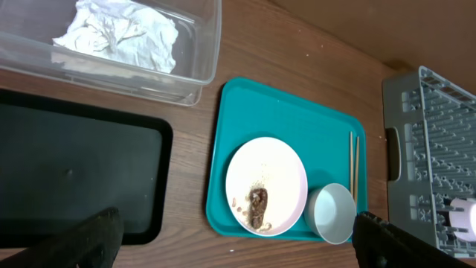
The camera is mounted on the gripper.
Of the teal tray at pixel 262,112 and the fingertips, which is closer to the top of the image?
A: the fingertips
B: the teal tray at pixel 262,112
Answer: B
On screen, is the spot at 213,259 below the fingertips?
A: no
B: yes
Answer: B
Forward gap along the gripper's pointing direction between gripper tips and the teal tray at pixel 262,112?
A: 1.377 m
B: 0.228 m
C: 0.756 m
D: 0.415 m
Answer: D
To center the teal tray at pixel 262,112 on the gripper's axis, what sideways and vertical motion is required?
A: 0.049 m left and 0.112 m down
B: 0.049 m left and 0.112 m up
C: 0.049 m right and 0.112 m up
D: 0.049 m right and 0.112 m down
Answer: D
